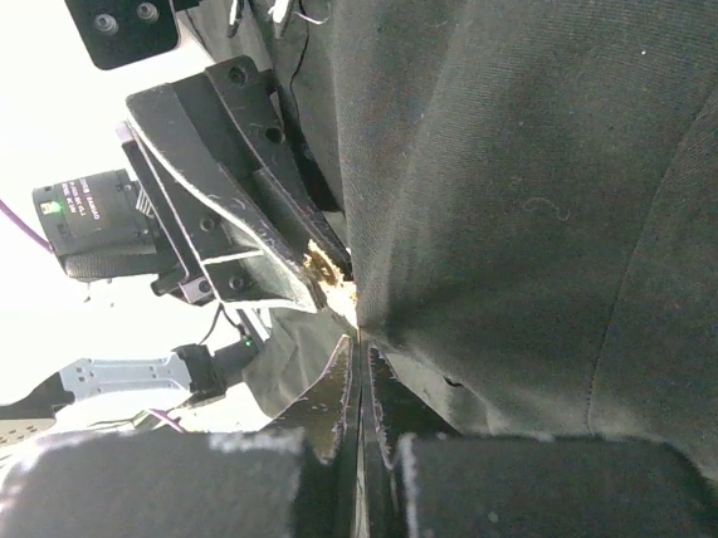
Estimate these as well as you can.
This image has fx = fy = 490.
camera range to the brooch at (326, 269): 182 millimetres
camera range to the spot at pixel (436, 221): 148 millimetres
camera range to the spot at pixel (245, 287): 216 millimetres
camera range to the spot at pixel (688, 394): 113 millimetres
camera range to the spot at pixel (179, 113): 205 millimetres
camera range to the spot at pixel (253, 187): 210 millimetres
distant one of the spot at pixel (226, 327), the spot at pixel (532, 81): the spot at pixel (226, 327)
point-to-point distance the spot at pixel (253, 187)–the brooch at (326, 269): 55 millimetres
